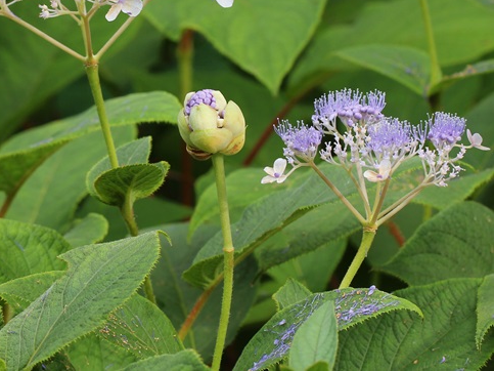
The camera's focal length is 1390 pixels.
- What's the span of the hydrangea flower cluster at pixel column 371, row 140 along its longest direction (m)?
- 0.091m
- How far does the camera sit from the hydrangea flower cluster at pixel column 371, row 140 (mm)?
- 587mm
